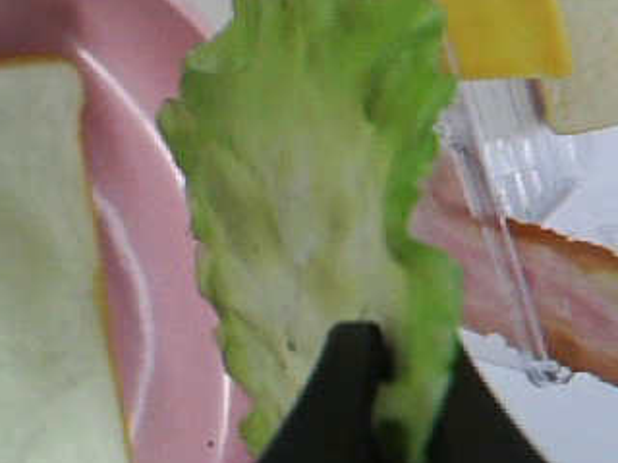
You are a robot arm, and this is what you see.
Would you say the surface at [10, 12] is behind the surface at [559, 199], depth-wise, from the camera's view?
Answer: no
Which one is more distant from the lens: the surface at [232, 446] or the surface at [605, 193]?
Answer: surface at [605, 193]
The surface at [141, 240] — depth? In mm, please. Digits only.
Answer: 226
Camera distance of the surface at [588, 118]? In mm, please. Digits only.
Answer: 345
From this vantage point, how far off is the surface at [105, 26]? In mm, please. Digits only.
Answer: 203
